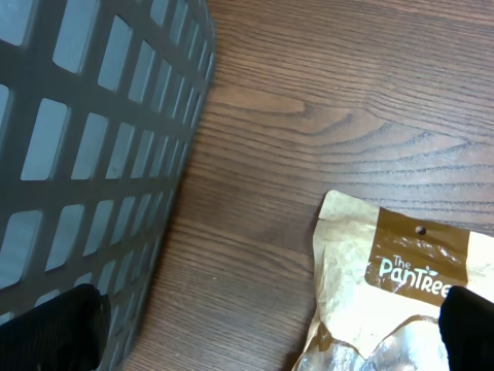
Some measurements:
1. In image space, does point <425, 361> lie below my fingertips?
Yes.
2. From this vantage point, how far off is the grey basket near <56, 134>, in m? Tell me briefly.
The depth of the grey basket near <56, 134> is 0.114 metres.
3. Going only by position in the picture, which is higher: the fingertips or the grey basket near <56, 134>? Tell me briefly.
The grey basket near <56, 134> is higher in the picture.
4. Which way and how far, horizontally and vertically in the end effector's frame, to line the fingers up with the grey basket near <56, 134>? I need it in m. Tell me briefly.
Go 0.071 metres left and 0.038 metres up.
